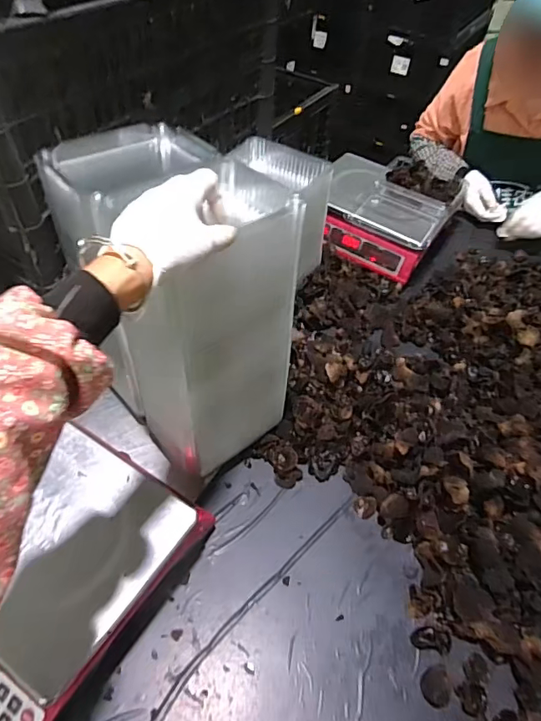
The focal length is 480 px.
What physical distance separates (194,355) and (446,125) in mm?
1047

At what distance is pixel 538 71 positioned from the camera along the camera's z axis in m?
0.97

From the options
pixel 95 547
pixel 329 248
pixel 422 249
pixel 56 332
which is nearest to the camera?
pixel 56 332

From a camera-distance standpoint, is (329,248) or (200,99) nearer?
(200,99)

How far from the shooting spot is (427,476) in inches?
25.89

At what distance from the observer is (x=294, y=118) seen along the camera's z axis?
1122mm

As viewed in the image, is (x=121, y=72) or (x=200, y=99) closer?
(x=121, y=72)

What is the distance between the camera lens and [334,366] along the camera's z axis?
29.47 inches

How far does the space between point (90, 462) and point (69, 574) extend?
0.420 ft

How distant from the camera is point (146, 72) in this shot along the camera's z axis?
0.62 m

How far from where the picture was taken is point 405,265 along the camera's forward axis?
954mm

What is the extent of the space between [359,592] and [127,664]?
28.9cm

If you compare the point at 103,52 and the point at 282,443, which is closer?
the point at 103,52

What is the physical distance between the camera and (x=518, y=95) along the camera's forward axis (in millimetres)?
1023

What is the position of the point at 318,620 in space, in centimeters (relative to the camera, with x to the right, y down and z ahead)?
(5.9, 31.9, 59.0)

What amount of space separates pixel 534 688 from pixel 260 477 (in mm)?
402

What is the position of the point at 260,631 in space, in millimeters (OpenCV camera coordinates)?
(-13, 326, 578)

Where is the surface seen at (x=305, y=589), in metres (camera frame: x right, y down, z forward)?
(0.044, 0.291, 0.612)

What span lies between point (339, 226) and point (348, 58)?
4.986 ft

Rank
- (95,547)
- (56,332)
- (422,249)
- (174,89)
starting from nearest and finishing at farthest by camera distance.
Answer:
(56,332) < (95,547) < (174,89) < (422,249)

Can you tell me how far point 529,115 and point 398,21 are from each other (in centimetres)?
121.4

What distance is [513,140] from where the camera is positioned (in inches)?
44.30

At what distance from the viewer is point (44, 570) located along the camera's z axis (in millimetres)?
512
